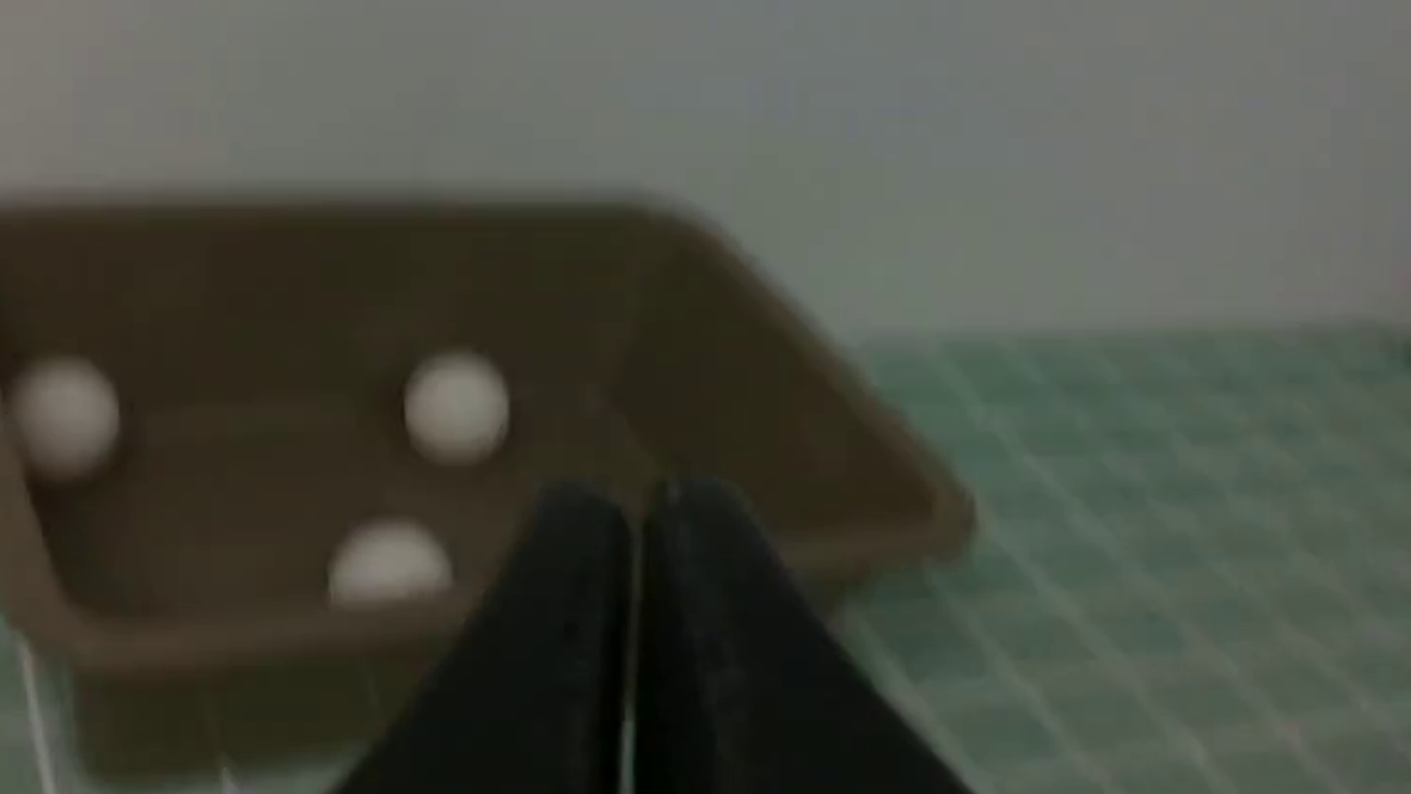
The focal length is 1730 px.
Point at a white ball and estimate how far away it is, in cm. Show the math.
Position in the image: (62, 405)
Endpoints: (64, 359), (64, 480)
Span in the image = 480 - 359 = 121 px
Real span: about 4.0 cm
Distance = focal length * real span / span in the image = 1730 * 4.0 / 121 = 57.2 cm
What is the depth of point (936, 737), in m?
0.562
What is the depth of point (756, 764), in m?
0.079
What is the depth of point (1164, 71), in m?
0.774
